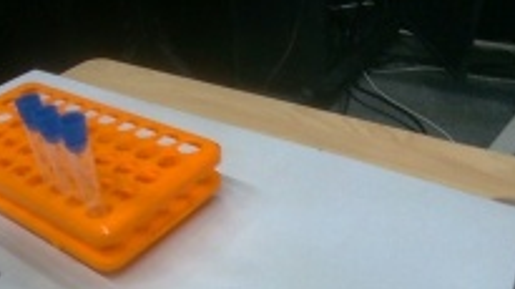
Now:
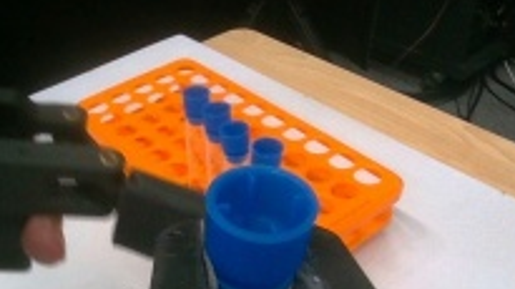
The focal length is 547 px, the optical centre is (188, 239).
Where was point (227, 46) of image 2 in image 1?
[83, 75]
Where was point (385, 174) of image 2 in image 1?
[203, 143]
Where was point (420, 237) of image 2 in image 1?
[251, 196]
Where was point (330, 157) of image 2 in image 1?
[158, 139]
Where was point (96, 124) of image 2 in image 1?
out of view
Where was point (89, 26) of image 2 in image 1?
out of view
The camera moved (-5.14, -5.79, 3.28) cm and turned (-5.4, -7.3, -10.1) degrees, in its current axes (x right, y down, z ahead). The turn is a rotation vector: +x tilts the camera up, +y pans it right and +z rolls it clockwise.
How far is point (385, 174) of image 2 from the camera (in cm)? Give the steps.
Same point in image 1: (203, 143)
Lens distortion: small
Corrected for the turn = (203, 143) rotated by (5.4, 7.3, 10.1) degrees = (296, 98)
Disparity in x = 296 - 385 = -89 px
Pixels from centre = 296 - 188 = 108 px
Depth = (focal length · move right - pixels from centre · move ahead) / disparity = (547 · (-5.14) - 108 · 3.28) / (-89) = (-2811.58 - 354.24) / (-89) = -3165.82 / (-89) = 35.6 cm
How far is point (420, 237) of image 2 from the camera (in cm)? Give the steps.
Same point in image 1: (251, 196)
Lens distortion: small
Corrected for the turn = (251, 196) rotated by (5.4, 7.3, 10.1) degrees = (335, 161)
Disparity in x = 335 - 420 = -85 px
Pixels from centre = 335 - 188 = 147 px
Depth = (focal length · move right - pixels from centre · move ahead) / disparity = (547 · (-5.14) - 147 · 3.28) / (-85) = (-2811.58 - 482.16) / (-85) = -3293.74 / (-85) = 38.7 cm
